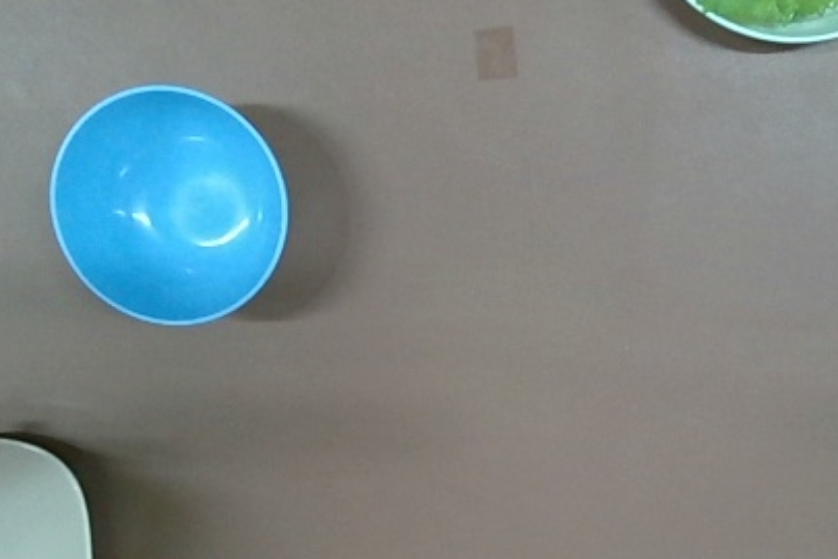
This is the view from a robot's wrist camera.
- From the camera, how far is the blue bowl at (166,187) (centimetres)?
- ~49.2 cm
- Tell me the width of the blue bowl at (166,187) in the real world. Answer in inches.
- ~5.2 in
